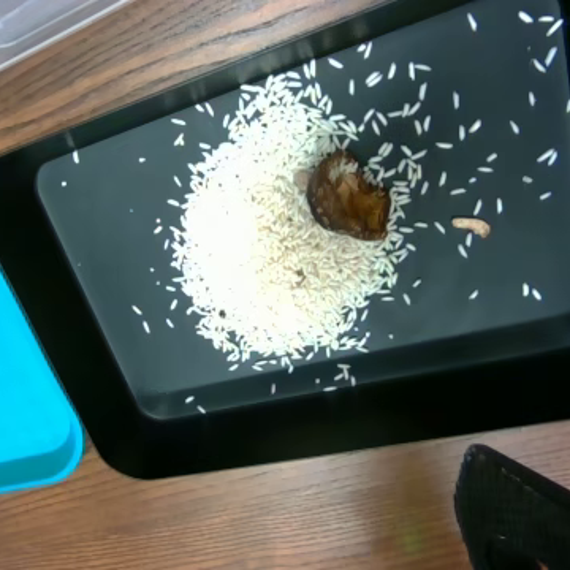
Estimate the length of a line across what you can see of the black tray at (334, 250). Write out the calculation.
Actual span ≈ 19.4 cm
Opposite edges: (303, 38), (364, 448)
Span in the image = √((364 − 303)² + (448 − 38)²) = 415 px
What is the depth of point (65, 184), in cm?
26.7
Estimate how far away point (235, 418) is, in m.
0.30
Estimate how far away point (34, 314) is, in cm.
26.7
